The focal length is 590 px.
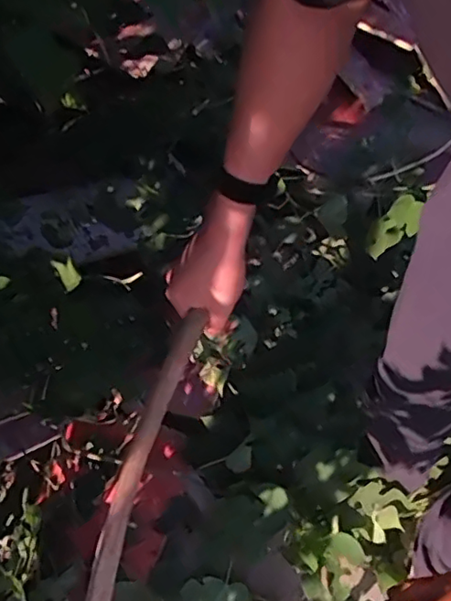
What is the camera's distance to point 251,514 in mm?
1027

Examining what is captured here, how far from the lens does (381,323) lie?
4.547 ft

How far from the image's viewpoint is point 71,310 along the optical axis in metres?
1.052

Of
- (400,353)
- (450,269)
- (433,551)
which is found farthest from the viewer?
(433,551)

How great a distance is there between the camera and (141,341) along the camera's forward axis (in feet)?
3.870

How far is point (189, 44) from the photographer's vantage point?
1583 mm

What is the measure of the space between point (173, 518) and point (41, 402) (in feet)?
1.113

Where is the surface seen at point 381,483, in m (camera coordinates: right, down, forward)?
(0.279, 0.330, 1.050)

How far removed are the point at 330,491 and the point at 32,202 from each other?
34.63 inches

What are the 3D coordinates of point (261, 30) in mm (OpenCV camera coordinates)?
(28, -217, 490)

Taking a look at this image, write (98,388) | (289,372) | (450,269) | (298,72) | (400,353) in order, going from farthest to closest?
(289,372) → (98,388) → (400,353) → (450,269) → (298,72)

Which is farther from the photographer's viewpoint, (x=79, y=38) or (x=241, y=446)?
(x=79, y=38)

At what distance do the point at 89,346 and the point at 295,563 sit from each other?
0.525m

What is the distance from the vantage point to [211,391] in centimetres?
124.3

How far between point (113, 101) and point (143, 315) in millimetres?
715

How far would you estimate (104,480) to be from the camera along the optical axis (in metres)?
1.139

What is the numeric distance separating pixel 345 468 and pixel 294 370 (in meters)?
0.295

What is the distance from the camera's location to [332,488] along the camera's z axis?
1.081 m

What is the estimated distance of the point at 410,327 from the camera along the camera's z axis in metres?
0.728

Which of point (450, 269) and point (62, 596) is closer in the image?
point (450, 269)

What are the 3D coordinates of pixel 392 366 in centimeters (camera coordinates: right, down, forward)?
(21.6, 8.6, 76.5)

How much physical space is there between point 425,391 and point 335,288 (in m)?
0.698

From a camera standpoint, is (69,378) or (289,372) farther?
(289,372)
